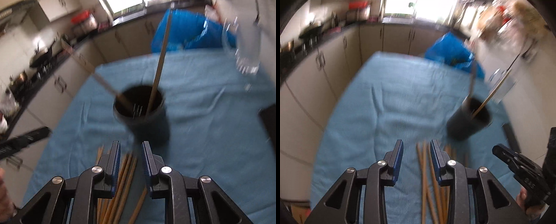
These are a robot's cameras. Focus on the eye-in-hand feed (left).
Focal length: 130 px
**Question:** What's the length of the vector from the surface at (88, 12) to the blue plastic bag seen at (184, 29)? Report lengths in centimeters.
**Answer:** The segment joining the surface at (88, 12) and the blue plastic bag seen at (184, 29) has a length of 162.5 centimeters.

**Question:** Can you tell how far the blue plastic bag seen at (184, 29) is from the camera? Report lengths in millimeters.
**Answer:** In this image, the depth of the blue plastic bag seen at (184, 29) is roughly 574 millimeters.

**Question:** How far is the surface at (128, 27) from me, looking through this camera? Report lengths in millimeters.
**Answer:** The z-distance from the camera to the surface at (128, 27) is 1203 millimeters.

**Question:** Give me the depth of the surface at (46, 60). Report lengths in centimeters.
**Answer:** The surface at (46, 60) is at a depth of 103.2 centimeters.

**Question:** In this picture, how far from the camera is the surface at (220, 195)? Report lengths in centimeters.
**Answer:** Relative to the camera, the surface at (220, 195) sits at a depth of 5.3 centimeters.

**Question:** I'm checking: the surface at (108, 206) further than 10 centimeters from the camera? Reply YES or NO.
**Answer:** YES.

